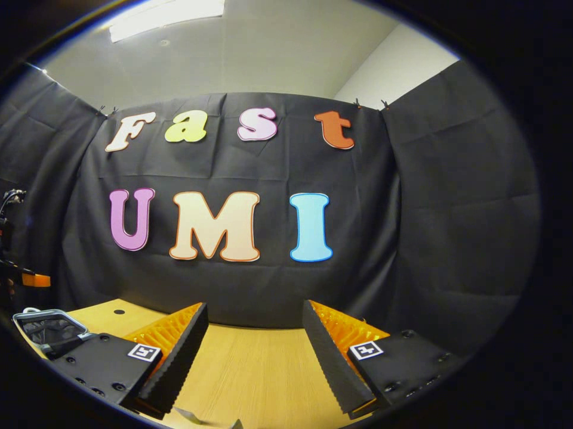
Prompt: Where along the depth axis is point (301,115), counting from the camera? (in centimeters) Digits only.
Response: 90.5

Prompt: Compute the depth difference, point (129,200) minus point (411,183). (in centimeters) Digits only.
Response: -15.4

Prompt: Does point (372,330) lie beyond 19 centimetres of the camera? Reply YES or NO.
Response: NO.

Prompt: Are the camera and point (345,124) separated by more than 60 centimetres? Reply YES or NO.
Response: YES.

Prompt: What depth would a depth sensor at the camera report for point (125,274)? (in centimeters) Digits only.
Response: 59.6

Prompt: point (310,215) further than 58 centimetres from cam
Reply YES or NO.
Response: YES.

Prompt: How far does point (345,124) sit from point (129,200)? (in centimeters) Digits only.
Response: 120.4

